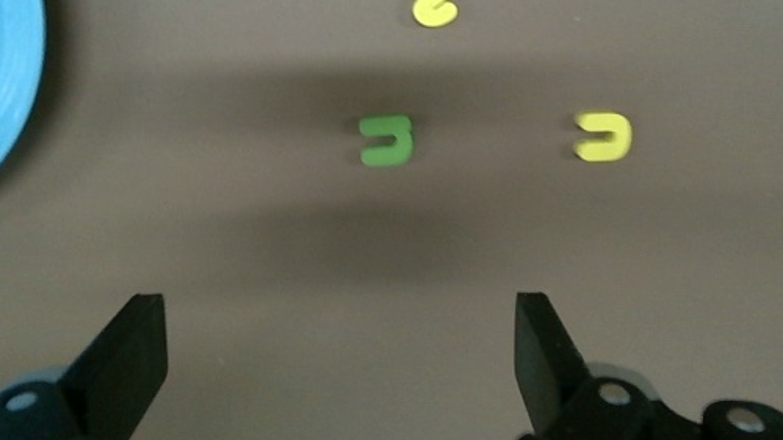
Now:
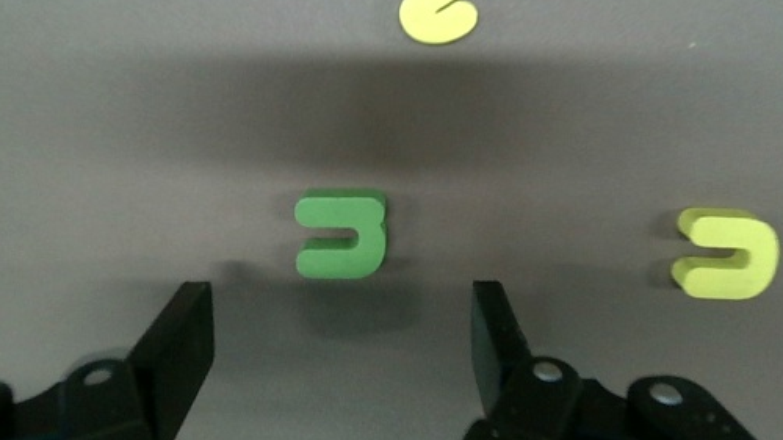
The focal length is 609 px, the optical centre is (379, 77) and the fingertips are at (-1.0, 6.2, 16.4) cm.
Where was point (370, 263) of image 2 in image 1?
[404, 155]
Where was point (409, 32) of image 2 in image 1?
[419, 20]
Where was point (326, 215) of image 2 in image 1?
[376, 128]
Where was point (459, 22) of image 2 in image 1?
[447, 14]
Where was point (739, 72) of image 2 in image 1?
[602, 32]
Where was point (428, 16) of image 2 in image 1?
[429, 11]
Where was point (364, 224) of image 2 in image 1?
[399, 132]
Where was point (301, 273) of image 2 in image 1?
[365, 163]
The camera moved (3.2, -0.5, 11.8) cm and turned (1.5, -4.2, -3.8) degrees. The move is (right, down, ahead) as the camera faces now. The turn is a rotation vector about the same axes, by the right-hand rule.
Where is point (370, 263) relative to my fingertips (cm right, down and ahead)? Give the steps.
In image 1: (404, 155)
Lens distortion: small
With the camera's turn undone = (404, 155) rotated by (-1.5, 4.2, 3.8) degrees = (443, 175)
Disparity in y = 175 - 263 = -88 px
Pixels from centre = 175 - 77 = 98 px
Depth = (focal length * move down - pixels from centre * move ahead) / disparity = (609 * (-0.5) - 98 * 11.8) / (-88) = (-304.5 - 1156.4) / (-88) = -1460.9 / (-88) = 16.6 cm
Right of the camera = (x - centre x) * depth / focal length = (370 - 379) * 16.6 / 609 = -0.2 cm
Down from the camera = (y - centre y) * depth / focal length = (263 - 77) * 16.6 / 609 = 5.1 cm
Offset = (right, down, depth) - fingertips = (-0.2, 5.1, 16.6) - (-1.0, 6.2, 16.4) = (0.8, -1.1, 0.2) cm
Between the fingers? maybe
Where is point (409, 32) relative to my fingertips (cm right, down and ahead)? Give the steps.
In image 1: (419, 20)
Lens distortion: small
With the camera's turn undone = (419, 20) rotated by (-1.5, 4.2, 3.8) degrees = (467, 40)
Disparity in x = 467 - 409 = 58 px
Pixels from centre = 467 - 379 = 88 px
Depth = (focal length * move right - pixels from centre * move ahead) / disparity = (609 * 3.2 - 88 * 11.8) / 58 = (1948.8 - 1038.4) / 58 = 910.4 / 58 = 15.7 cm
Right of the camera = (x - centre x) * depth / focal length = (409 - 379) * 15.7 / 609 = 0.8 cm
Down from the camera = (y - centre y) * depth / focal length = (32 - 77) * 15.7 / 609 = -1.2 cm
Offset = (right, down, depth) - fingertips = (0.8, -1.2, 15.7) - (-1.0, 6.2, 16.4) = (1.8, -7.4, -0.7) cm
Between the fingers? no
